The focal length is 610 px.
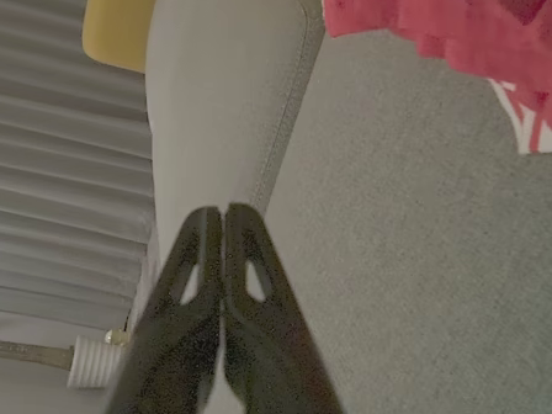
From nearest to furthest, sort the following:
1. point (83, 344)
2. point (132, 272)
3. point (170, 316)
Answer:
point (170, 316)
point (83, 344)
point (132, 272)

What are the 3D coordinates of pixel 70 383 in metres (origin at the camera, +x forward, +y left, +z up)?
(3.683, 1.261, -1.088)

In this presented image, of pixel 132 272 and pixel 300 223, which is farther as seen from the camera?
pixel 132 272

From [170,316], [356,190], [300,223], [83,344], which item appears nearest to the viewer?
[170,316]

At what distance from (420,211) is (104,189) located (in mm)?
3946

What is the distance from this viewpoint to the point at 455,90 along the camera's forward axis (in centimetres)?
23.9

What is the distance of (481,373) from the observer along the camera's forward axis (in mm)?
198

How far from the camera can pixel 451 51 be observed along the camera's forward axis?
193 millimetres

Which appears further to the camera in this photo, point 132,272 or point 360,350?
point 132,272

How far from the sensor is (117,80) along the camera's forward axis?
12.244ft

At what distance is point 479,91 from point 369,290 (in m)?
0.095

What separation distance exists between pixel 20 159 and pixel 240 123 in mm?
3528

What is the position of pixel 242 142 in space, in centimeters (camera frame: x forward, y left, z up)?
(66.9, 3.8, 7.2)

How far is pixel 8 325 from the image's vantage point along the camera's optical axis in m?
4.026

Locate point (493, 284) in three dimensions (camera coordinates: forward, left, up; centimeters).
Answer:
(20.0, -6.8, -2.4)

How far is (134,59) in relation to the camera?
284.2cm

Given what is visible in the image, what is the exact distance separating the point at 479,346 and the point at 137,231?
13.403ft

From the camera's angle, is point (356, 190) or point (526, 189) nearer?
point (526, 189)

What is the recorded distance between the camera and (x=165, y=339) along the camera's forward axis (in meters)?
0.077

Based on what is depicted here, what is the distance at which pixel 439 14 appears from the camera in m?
0.188

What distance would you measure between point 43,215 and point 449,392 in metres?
4.108

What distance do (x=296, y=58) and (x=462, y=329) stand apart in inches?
17.72

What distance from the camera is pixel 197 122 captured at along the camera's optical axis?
87.2cm
